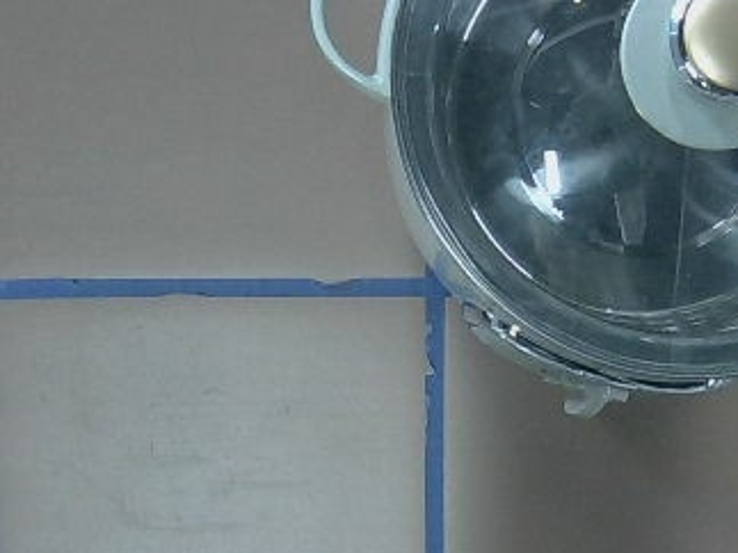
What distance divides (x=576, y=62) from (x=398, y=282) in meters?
0.141

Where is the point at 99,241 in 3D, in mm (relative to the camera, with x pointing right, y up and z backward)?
(-140, 18, -568)

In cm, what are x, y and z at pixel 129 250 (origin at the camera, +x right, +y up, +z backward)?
(-12.4, 1.3, -56.7)

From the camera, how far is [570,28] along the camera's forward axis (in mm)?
506

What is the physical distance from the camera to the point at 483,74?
1.589 feet

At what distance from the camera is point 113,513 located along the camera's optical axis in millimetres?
568

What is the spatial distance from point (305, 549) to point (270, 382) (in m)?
0.091

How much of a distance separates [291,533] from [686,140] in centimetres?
30.1

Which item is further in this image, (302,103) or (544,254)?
(302,103)

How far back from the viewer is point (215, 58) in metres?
0.565

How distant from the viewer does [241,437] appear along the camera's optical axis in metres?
0.565

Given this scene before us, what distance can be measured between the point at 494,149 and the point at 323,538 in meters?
0.223

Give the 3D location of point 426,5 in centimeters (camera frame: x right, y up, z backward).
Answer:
(2.2, 10.3, -42.2)

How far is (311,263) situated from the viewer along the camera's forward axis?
1.845ft

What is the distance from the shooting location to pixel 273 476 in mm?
563

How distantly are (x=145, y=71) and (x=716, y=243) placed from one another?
0.299 metres

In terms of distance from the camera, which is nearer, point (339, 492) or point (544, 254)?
point (544, 254)

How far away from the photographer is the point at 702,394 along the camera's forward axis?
1.805 feet

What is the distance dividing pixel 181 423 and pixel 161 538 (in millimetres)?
63

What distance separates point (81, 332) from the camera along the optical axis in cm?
56.8

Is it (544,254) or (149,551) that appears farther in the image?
(149,551)
